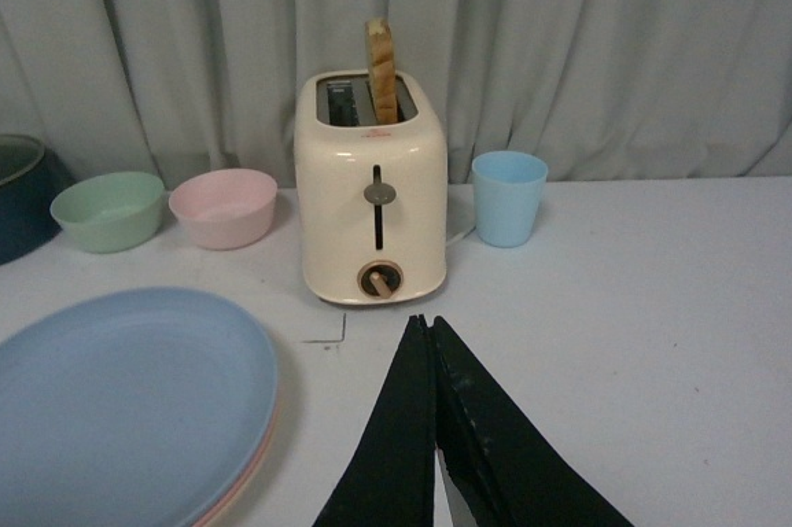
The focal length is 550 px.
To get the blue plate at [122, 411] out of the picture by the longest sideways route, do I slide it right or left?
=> right
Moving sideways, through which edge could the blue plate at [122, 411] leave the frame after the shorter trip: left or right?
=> left
